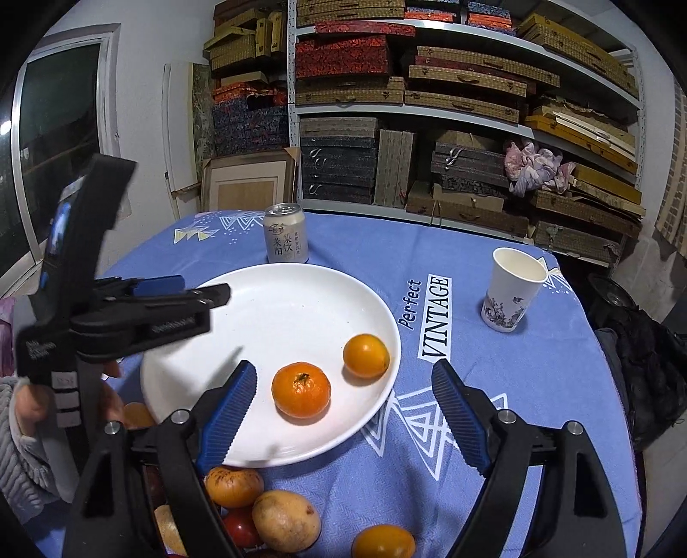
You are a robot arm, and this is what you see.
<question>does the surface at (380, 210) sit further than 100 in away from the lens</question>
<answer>No.</answer>
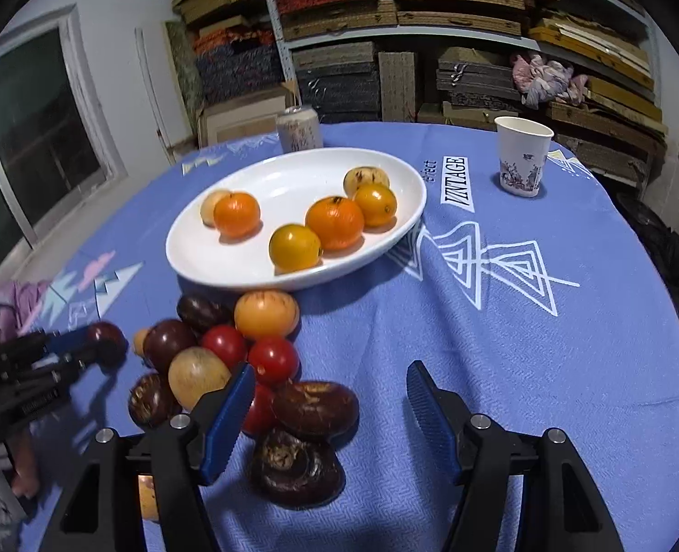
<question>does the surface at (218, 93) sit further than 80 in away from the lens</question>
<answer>No.</answer>
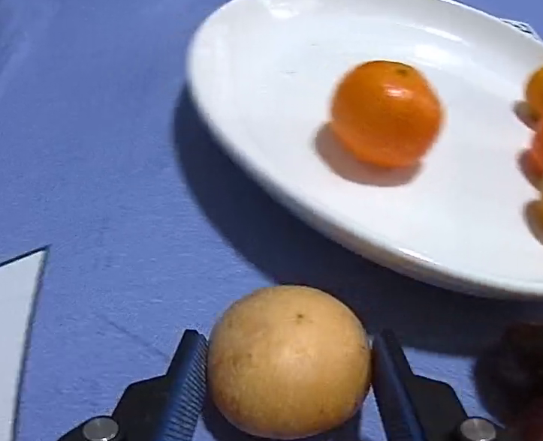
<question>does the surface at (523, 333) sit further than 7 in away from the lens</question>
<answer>No.</answer>
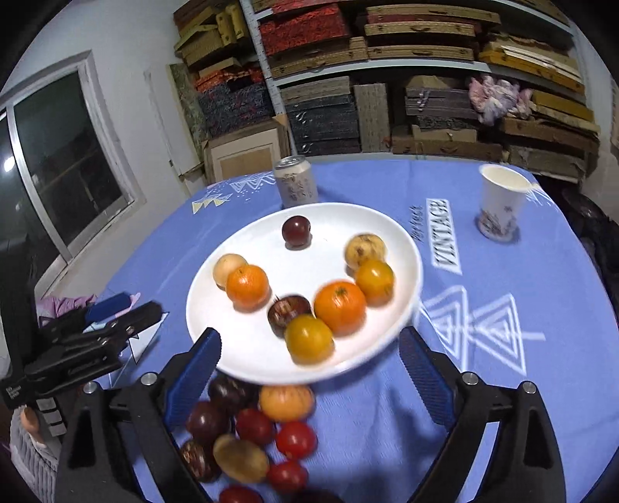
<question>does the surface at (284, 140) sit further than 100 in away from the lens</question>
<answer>No.</answer>
